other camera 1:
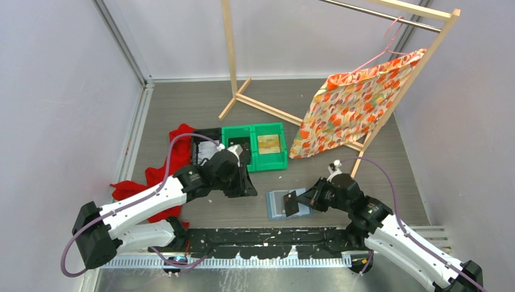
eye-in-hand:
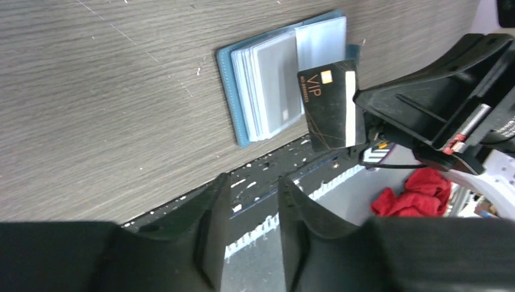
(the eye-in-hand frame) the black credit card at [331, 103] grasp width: 0.045 m
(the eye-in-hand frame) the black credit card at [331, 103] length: 0.083 m
